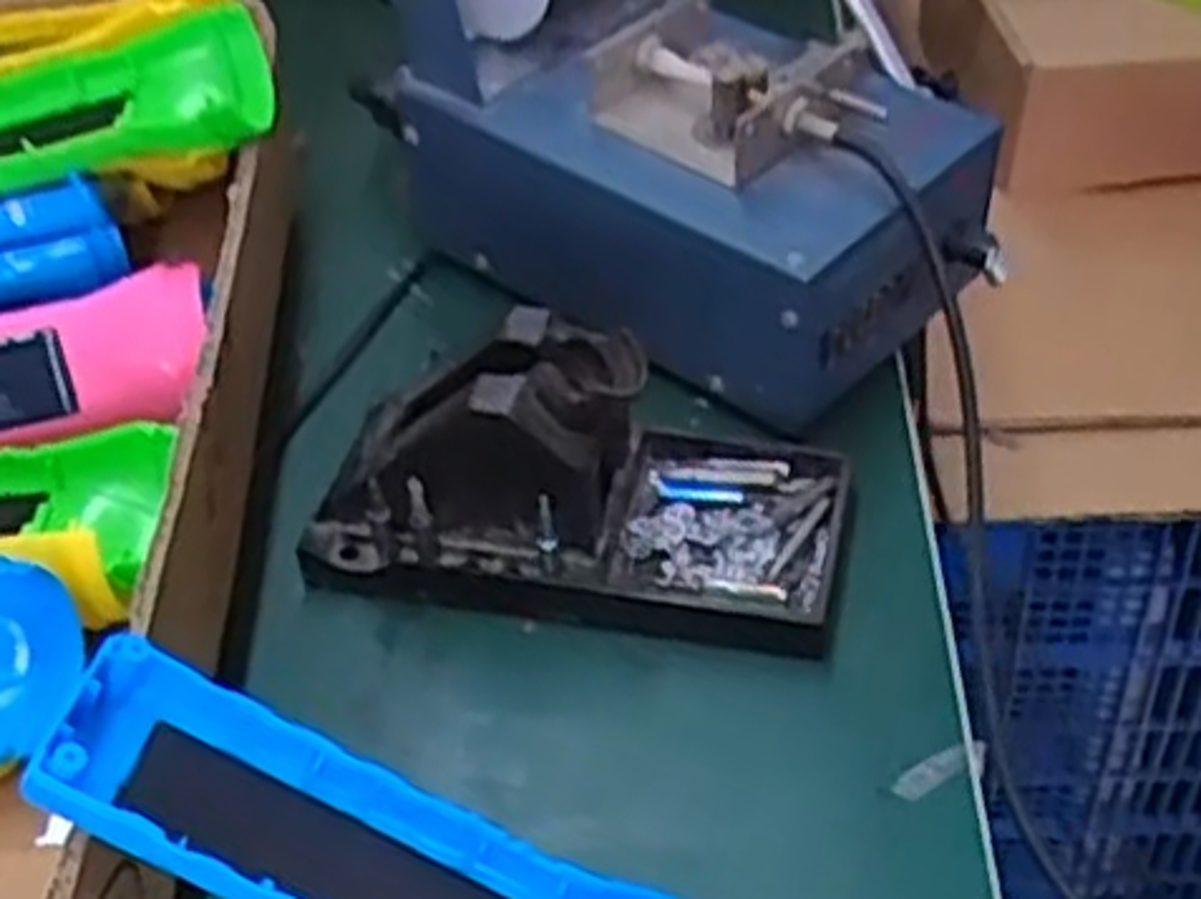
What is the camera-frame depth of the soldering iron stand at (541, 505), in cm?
45.8
